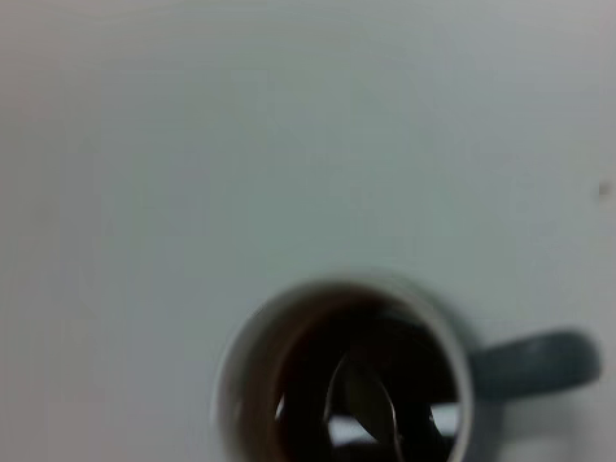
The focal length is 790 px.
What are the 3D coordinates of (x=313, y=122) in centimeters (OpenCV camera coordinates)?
(0.2, -4.9, 35.4)

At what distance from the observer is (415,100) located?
0.34 metres

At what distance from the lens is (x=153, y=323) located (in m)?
0.35

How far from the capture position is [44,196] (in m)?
0.38

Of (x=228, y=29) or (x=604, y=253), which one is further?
(x=228, y=29)

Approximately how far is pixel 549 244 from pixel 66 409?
221 mm

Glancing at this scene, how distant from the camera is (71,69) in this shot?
0.40m

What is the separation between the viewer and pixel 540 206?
0.32m

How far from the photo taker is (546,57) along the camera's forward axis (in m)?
0.33

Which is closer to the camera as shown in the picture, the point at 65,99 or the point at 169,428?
the point at 169,428

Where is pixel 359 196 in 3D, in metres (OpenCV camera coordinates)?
(0.022, -0.015, 0.342)

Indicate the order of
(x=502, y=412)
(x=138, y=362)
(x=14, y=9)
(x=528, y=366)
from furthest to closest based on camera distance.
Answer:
1. (x=14, y=9)
2. (x=138, y=362)
3. (x=502, y=412)
4. (x=528, y=366)

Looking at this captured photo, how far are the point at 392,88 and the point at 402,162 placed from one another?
0.112 ft

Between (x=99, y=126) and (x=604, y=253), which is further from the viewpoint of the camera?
(x=99, y=126)

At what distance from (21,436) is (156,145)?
0.15 metres

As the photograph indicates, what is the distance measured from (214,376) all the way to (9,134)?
168 millimetres

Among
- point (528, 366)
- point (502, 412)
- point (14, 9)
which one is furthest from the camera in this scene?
point (14, 9)

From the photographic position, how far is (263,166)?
0.36m

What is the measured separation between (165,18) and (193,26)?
17mm

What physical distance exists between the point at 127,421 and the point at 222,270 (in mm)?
79

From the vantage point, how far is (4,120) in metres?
0.40

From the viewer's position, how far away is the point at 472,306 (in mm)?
321

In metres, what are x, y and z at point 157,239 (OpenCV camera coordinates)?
(-0.070, 0.004, 0.363)
